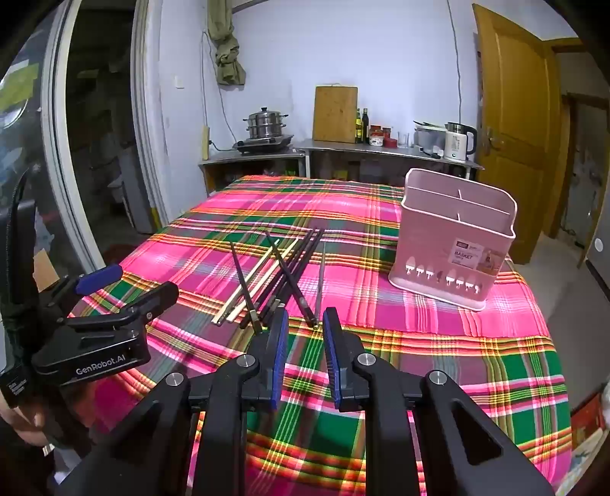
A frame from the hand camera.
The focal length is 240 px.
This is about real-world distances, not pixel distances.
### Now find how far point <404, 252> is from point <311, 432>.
Approximately 221 mm.

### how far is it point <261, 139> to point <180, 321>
Best guess: 1353 mm.

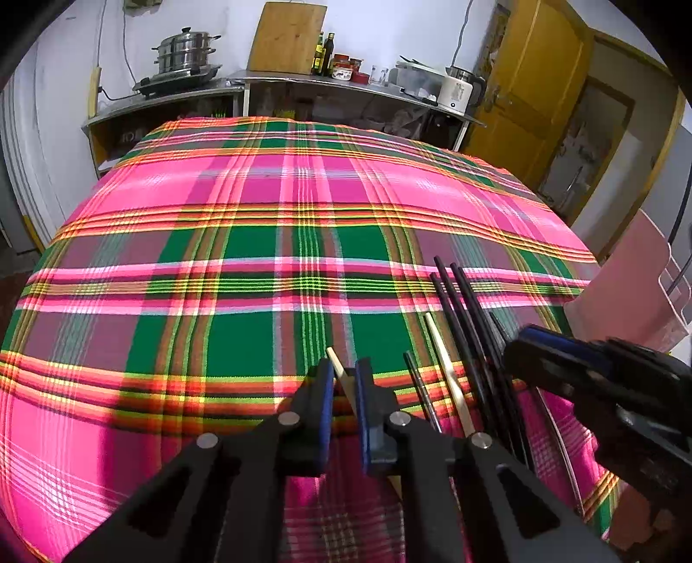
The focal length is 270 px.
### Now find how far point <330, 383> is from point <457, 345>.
Approximately 89 mm.

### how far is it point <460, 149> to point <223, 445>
Best guess: 1590 mm.

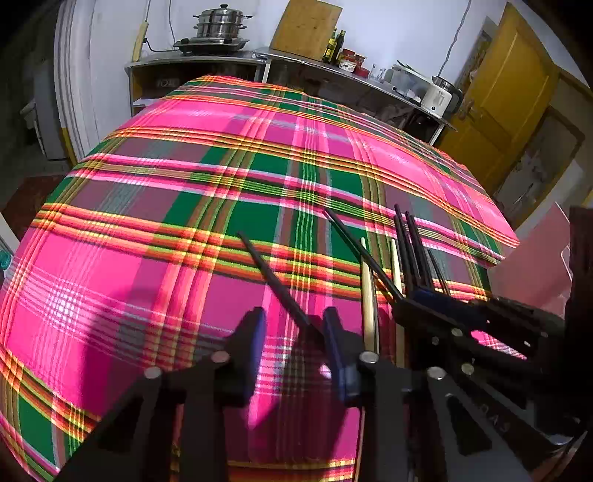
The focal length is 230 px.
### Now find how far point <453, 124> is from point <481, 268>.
Approximately 1354 mm.

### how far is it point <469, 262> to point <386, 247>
Best guess: 132 mm.

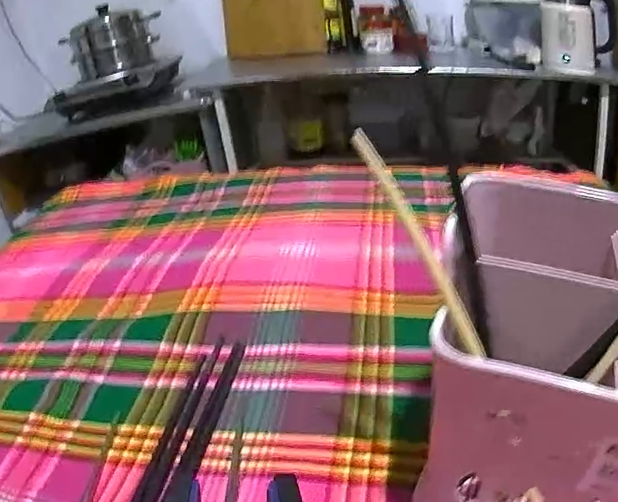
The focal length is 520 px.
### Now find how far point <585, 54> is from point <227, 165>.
Approximately 974 mm.

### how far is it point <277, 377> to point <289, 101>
Best guess: 1327 mm.

